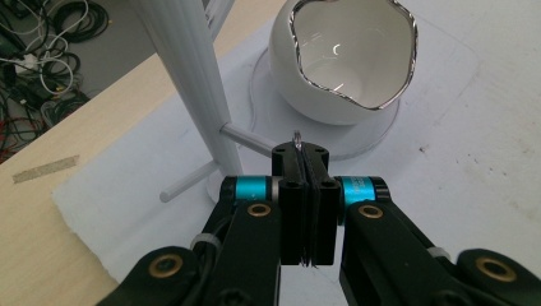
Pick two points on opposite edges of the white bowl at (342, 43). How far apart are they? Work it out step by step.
Real size ≈ 13.2 cm
Opposite edges: (271, 62), (414, 62)
Size in the image = 414 - 271 = 143 px
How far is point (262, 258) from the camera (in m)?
0.056
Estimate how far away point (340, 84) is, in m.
0.309
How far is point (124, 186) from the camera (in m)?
0.268
